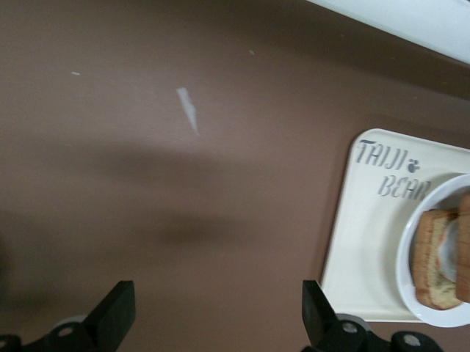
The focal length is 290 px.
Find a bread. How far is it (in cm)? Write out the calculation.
Pixel: (435, 289)
Edge pixels: (434, 210), (437, 308)
Span in pixels = sqrt((437 - 434)**2 + (308 - 210)**2) = 98 px
Actual span ~ 14.0 cm
Depth = focal length * actual span / span in pixels = 290 * 14.0 / 98 = 41.4 cm
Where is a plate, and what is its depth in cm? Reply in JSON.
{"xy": [444, 197], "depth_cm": 38.9}
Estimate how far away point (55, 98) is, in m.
0.281
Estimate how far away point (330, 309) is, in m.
0.119
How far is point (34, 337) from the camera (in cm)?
30.8
